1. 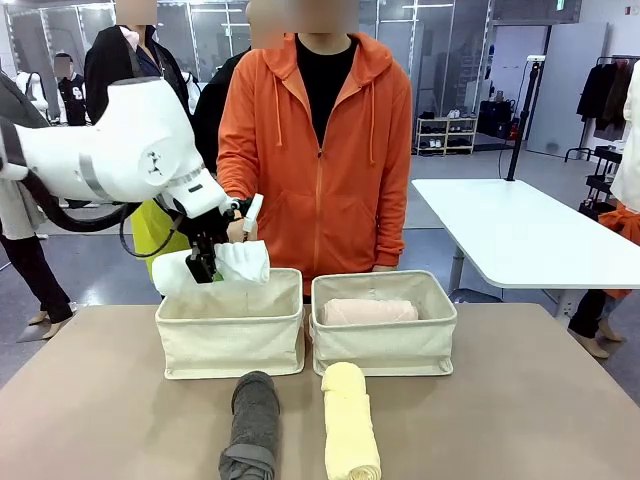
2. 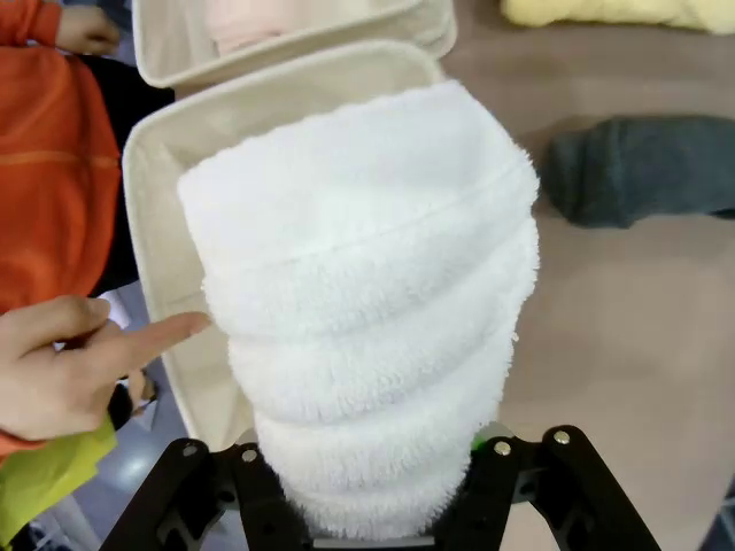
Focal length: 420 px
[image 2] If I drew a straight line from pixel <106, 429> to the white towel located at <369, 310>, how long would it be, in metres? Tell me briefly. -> Estimated: 1.710 m.
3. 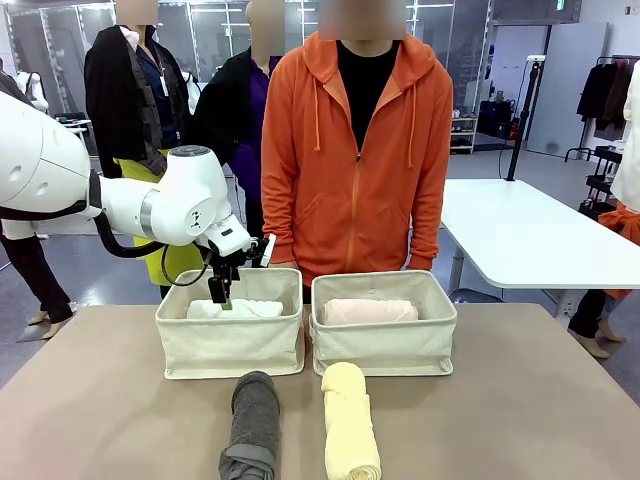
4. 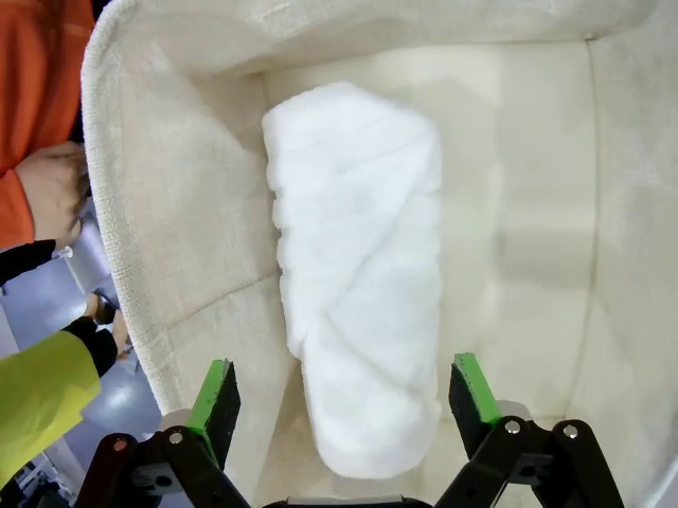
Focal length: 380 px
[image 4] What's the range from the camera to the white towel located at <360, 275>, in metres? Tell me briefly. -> 0.175 m or so.
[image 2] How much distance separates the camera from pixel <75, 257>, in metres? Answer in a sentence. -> That's 0.404 m.
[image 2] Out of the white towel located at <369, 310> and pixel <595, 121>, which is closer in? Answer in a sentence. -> The white towel located at <369, 310> sits closer.
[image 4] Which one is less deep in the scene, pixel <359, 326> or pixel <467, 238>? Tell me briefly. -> Pixel <359, 326>, it seems.
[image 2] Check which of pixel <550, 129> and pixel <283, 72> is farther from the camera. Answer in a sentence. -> Pixel <550, 129> sits farther back.
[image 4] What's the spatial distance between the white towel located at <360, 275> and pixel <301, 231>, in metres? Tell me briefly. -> Approximately 0.034 m.
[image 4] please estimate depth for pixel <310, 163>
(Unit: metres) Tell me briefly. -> 0.158 m from the camera.
